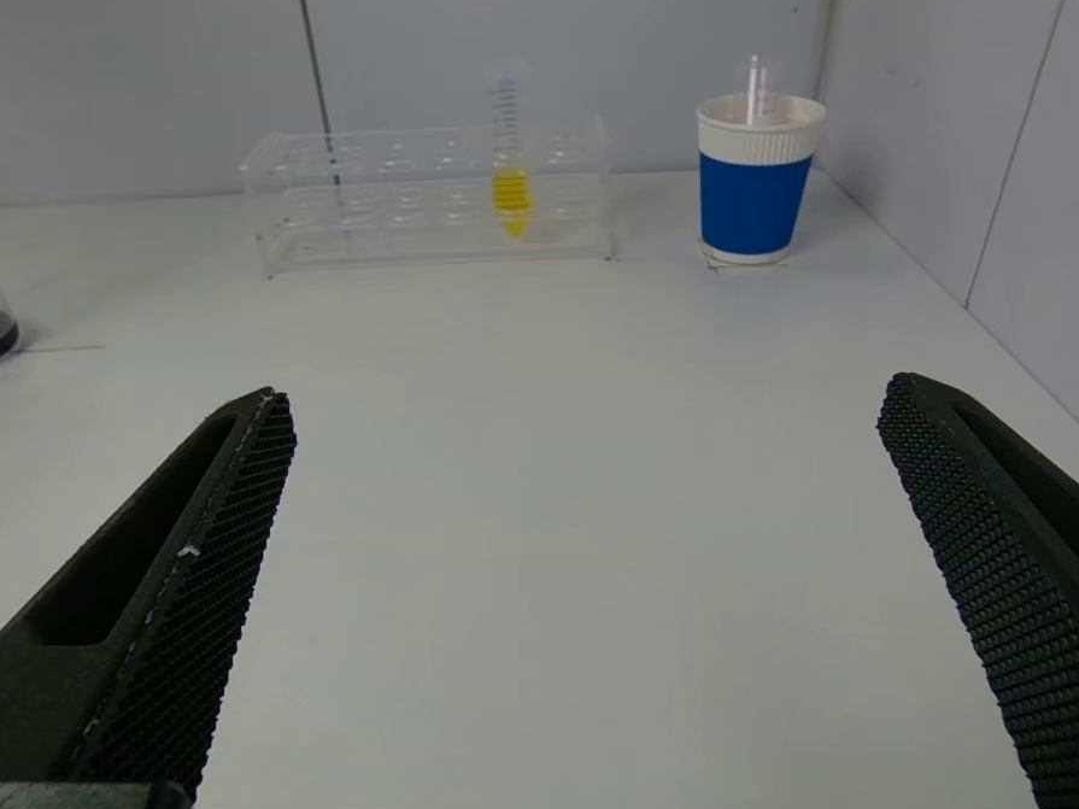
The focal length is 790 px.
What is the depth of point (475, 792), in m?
0.232
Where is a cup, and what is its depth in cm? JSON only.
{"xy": [754, 154], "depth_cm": 46.1}
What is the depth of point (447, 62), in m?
0.619
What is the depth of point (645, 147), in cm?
66.4
